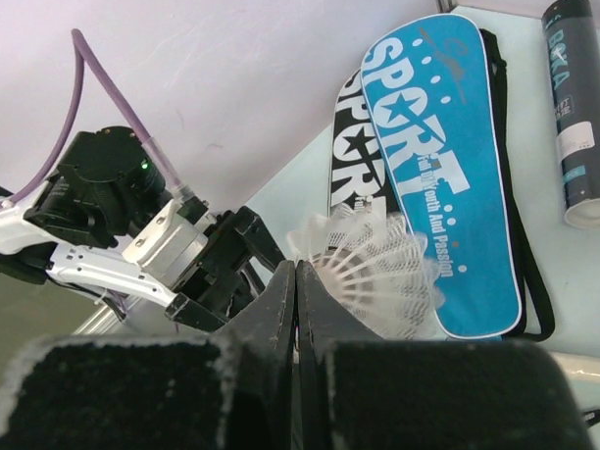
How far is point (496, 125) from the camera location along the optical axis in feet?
1.940

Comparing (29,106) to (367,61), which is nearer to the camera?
(29,106)

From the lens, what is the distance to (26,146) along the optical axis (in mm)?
658

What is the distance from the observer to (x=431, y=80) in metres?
0.709

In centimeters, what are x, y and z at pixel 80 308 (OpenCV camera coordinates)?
(-53.5, 20.3, 92.6)

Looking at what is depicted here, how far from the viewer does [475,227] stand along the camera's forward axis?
529 millimetres

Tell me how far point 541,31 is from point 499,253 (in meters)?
0.452

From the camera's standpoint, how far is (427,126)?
2.174ft

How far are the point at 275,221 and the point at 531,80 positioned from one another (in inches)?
20.23

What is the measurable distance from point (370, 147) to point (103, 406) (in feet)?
2.398

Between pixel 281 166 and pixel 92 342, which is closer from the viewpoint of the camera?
pixel 92 342

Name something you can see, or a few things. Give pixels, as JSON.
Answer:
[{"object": "white shuttlecock", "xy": [378, 273]}]

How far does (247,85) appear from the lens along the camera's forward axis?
0.780 m

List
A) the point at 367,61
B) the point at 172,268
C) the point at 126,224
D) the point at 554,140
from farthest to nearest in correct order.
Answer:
the point at 367,61, the point at 554,140, the point at 126,224, the point at 172,268

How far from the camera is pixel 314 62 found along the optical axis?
818 mm

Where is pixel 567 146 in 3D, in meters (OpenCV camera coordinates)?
(0.344, -0.101, 0.488)

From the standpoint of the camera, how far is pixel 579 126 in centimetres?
48.4

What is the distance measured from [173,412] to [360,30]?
919 millimetres
